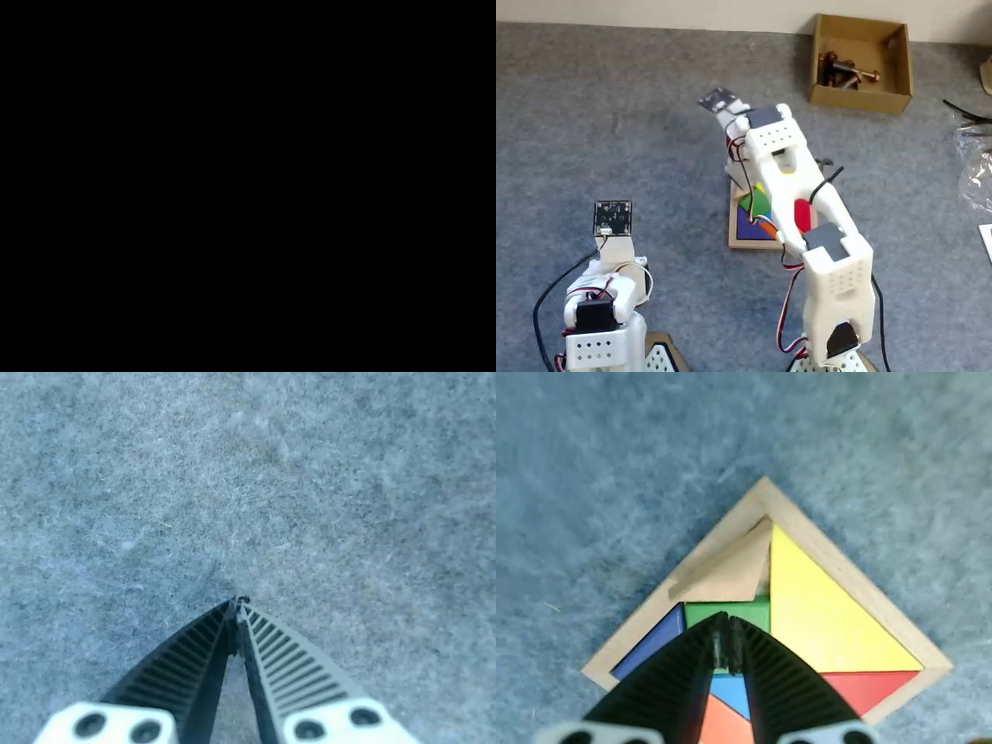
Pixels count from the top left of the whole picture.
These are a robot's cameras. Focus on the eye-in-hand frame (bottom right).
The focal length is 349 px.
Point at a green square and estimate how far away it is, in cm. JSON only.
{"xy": [748, 611], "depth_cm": 14.6}
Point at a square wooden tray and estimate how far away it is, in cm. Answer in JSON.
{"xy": [852, 577], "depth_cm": 14.1}
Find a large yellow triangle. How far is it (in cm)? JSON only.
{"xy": [814, 605], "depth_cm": 14.5}
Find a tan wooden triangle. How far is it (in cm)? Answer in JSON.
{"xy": [732, 570], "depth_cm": 14.1}
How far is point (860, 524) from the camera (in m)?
0.143
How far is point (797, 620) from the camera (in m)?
0.148
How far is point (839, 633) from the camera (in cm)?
15.0
